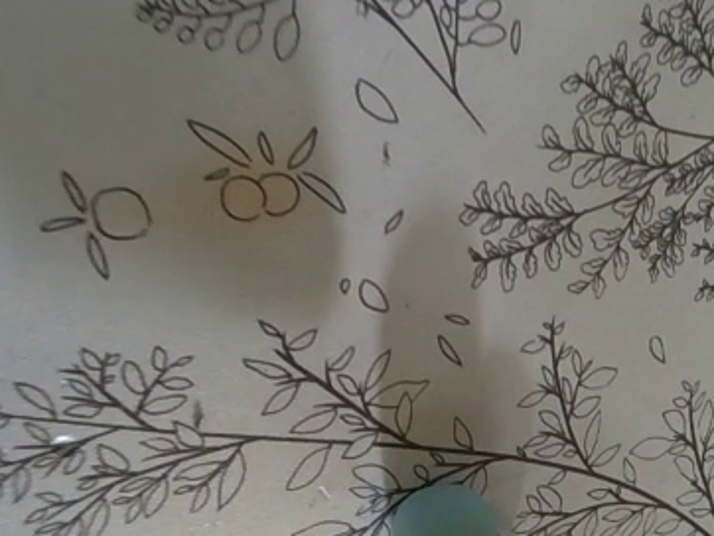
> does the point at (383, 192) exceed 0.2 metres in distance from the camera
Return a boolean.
false
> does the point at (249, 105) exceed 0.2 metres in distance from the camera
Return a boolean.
false
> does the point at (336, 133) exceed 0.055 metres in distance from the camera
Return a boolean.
true
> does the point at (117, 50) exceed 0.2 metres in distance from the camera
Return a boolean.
false
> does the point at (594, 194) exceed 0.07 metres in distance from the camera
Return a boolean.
true
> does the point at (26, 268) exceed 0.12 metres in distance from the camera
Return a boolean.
false
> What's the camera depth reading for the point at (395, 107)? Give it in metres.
0.092 metres
